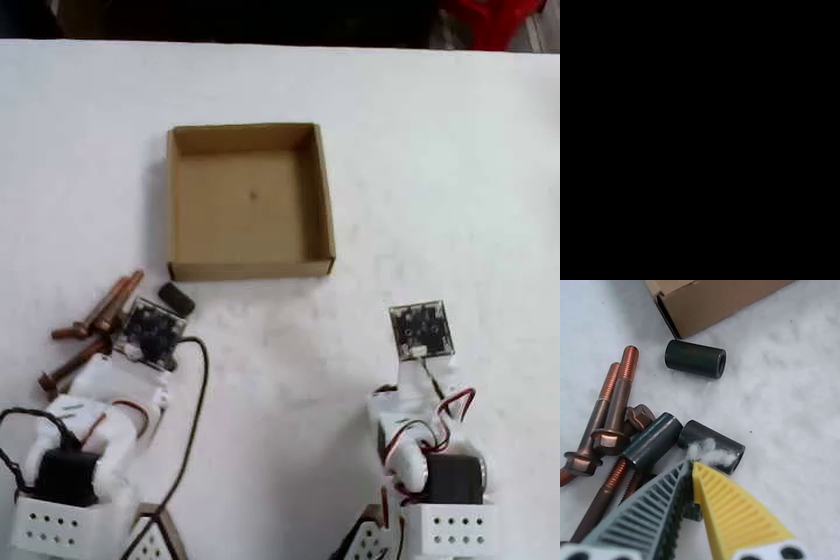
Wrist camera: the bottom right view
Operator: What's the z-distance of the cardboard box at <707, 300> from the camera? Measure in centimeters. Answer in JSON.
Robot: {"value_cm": 17.0}
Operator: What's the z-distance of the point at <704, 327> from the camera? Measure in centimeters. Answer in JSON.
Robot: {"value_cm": 18.9}
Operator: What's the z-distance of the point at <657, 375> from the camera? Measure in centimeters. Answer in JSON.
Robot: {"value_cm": 18.7}
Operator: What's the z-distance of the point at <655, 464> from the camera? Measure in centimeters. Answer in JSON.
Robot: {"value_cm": 16.8}
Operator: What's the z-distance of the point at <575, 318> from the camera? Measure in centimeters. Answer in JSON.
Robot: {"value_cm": 21.7}
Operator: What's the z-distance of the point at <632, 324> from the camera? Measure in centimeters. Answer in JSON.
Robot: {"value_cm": 20.1}
